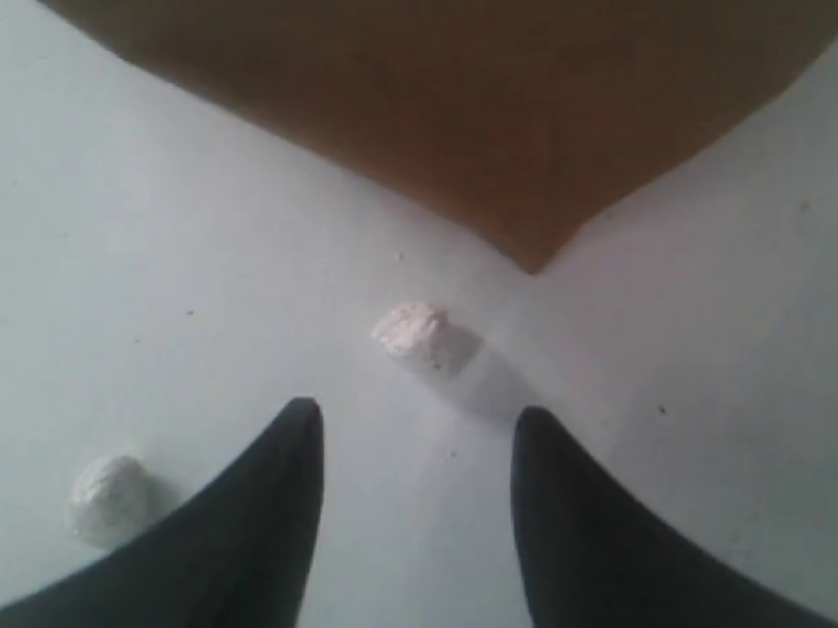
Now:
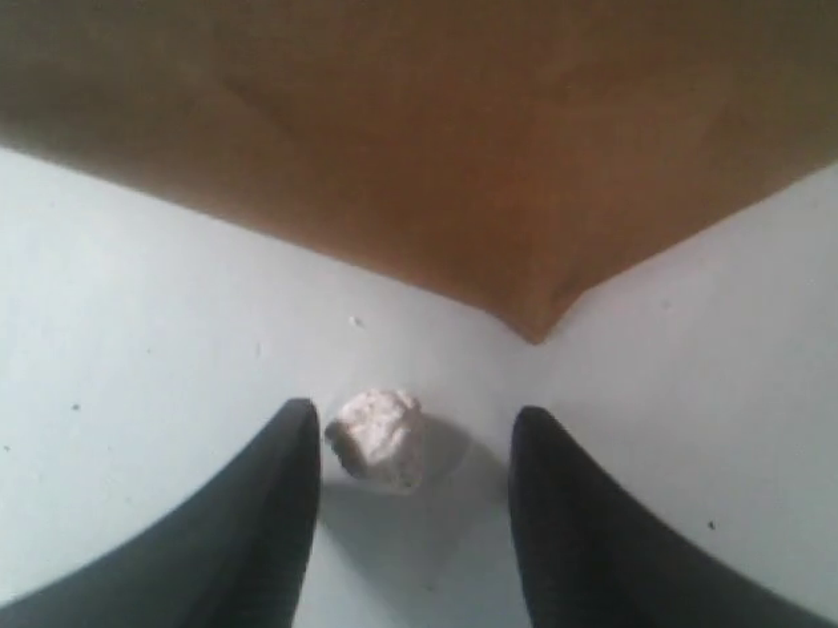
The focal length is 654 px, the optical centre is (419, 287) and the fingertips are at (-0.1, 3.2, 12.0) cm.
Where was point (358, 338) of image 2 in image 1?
[400, 269]
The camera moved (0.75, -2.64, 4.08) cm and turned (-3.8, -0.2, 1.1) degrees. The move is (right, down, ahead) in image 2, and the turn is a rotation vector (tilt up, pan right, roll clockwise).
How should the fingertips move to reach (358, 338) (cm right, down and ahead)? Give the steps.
In image 1: (400, 269)
Lens distortion: small
Without the rotation = (400, 269) rotated by (3.8, 0.2, -1.1) degrees = (401, 226)
Shift in y = 226 − 338 = -112 px
Pixels from centre = 226 − 287 = -61 px
Depth = (focal length × move down − pixels from centre × move ahead) / shift = (654 × (-2.64) − (-61) × 4.08) / (-112) = (-1726.56 − (-248.88)) / (-112) = -1477.68 / (-112) = 13.2 cm
Right of the camera = (x − centre x) × depth / focal length = (358 − 419) × 13.2 / 654 = -1.2 cm
Down from the camera = (y − centre y) × depth / focal length = (338 − 287) × 13.2 / 654 = 1.0 cm
From the fingertips = (right, down, depth) − fingertips = (-1.2, 1.0, 13.2) − (-0.1, 3.2, 12.0) = (-1.1, -2.2, 1.2) cm
Is that point where the fingertips would close? no
